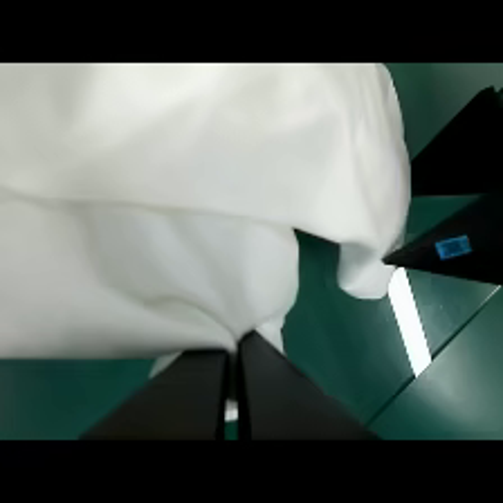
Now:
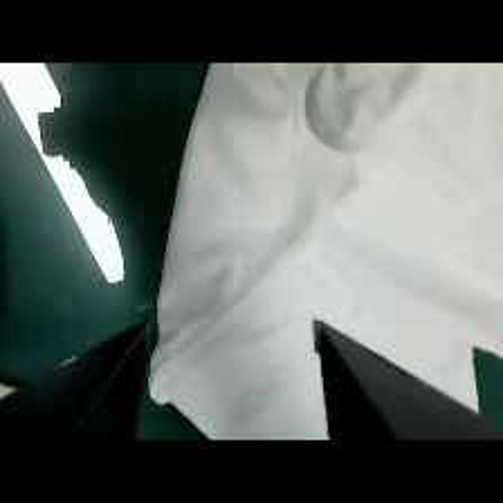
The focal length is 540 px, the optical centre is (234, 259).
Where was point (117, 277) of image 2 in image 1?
out of view
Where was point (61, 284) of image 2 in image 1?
out of view
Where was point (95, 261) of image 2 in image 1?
out of view
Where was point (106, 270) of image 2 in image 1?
out of view
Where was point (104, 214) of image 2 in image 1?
out of view
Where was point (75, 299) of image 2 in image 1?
out of view
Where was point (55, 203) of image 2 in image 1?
out of view
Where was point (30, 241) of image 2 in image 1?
out of view
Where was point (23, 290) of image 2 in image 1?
out of view
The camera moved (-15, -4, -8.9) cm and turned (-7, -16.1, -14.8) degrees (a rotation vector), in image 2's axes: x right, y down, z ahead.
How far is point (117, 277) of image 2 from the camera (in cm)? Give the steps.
Same point in image 1: out of view, so can't triangulate
Estimated depth ≈ 31.0 cm
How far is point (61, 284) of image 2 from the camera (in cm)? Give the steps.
Same point in image 1: out of view, so can't triangulate
Estimated depth ≈ 30.5 cm
